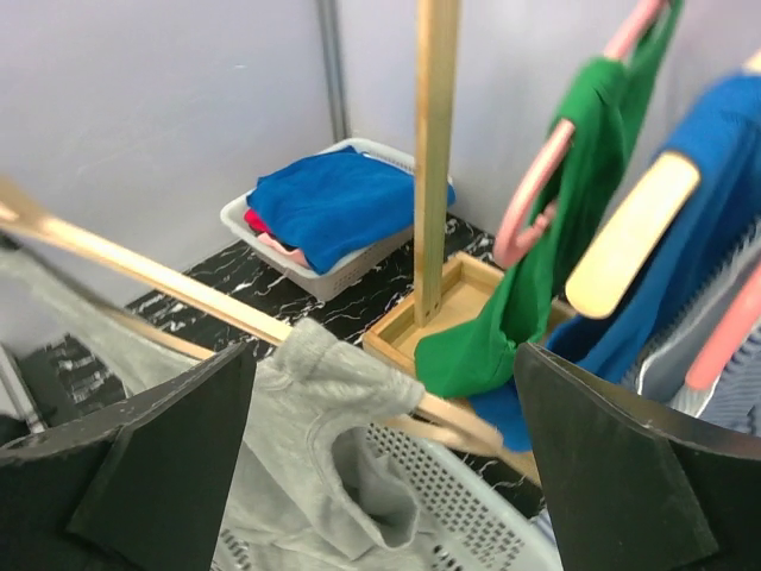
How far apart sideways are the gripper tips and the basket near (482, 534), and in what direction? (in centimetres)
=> Right by 10.0 centimetres
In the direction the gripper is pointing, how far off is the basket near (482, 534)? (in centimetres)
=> About 3.1 centimetres
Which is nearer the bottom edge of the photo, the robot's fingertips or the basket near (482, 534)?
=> The basket near (482, 534)
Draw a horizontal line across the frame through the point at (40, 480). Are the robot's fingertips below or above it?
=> Above
